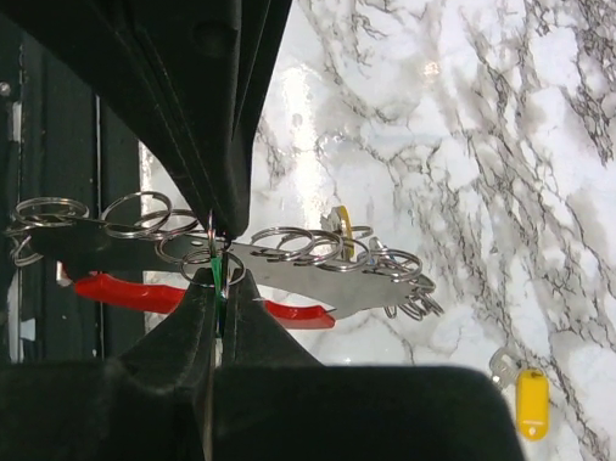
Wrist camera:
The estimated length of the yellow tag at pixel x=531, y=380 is 5.0 cm.
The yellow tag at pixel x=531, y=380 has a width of 2.2 cm.
